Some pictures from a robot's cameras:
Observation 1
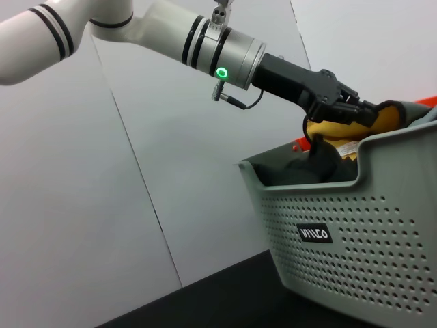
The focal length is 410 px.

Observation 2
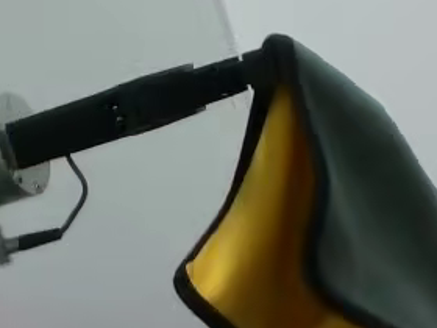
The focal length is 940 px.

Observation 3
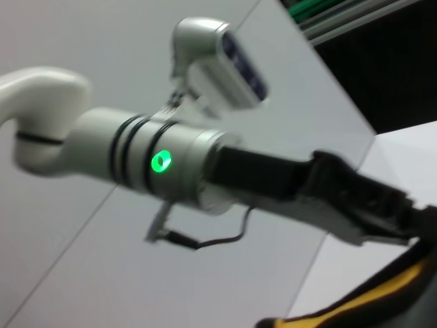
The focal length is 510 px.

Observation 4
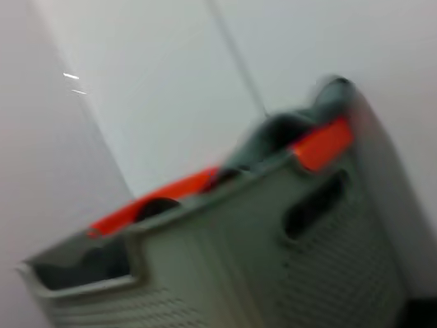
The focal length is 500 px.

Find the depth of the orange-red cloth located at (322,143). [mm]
454 mm
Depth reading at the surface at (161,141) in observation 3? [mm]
375 mm
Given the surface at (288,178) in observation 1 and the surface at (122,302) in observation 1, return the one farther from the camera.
the surface at (122,302) in observation 1
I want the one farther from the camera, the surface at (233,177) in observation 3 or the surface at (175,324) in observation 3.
the surface at (175,324) in observation 3
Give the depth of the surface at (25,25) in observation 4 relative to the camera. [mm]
862 mm
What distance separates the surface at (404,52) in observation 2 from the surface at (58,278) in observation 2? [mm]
363 mm
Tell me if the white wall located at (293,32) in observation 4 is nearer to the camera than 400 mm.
no
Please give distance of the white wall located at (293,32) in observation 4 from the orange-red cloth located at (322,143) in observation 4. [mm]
160 mm
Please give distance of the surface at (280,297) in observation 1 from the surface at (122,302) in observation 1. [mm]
300 mm
